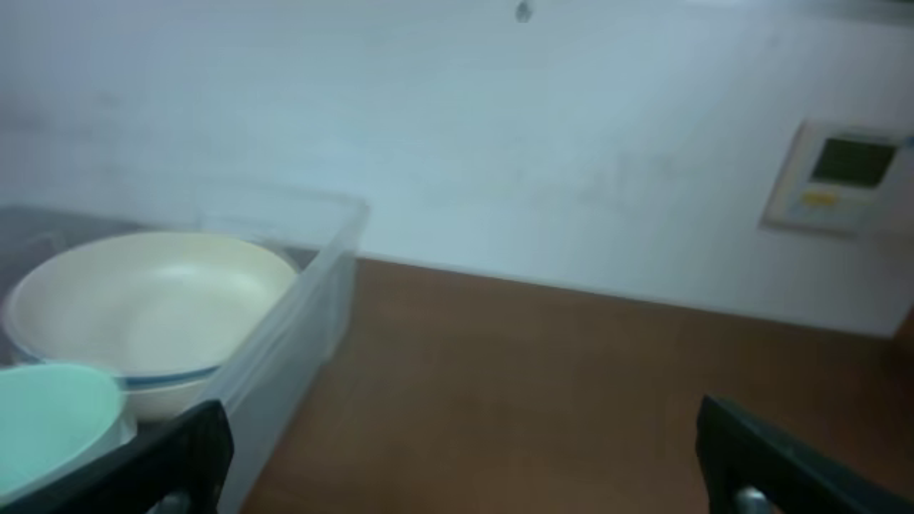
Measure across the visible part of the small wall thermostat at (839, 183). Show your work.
Real span: about 12.8 cm
Opposite edges: (834, 232), (847, 125)
Apparent span = sqrt((847 - 834)^2 + (232 - 125)^2) = 108 px
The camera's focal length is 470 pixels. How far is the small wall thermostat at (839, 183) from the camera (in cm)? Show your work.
Depth = focal length * real span / apparent span = 470 * 12.8 / 108 = 55.7 cm
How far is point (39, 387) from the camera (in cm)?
19.6
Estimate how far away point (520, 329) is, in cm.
53.4
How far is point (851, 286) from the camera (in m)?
0.59
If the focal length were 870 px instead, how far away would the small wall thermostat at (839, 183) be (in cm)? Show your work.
Depth = focal length * real span / apparent span = 870 * 12.8 / 108 = 103.1 cm
